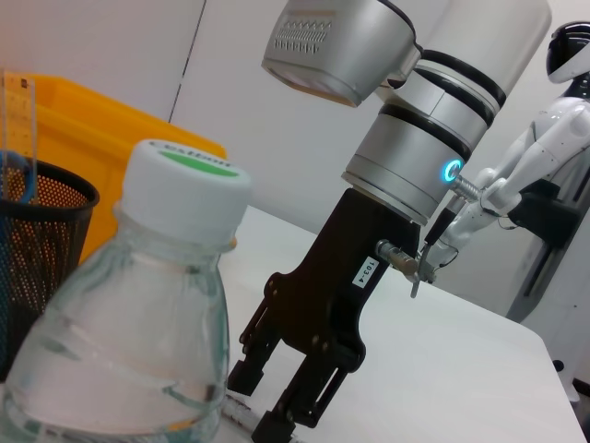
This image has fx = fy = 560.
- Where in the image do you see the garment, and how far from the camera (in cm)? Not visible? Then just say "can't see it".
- can't see it
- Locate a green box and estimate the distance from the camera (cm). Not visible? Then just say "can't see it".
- can't see it
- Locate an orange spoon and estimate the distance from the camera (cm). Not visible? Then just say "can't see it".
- can't see it
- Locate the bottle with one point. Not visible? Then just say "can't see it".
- (158,305)
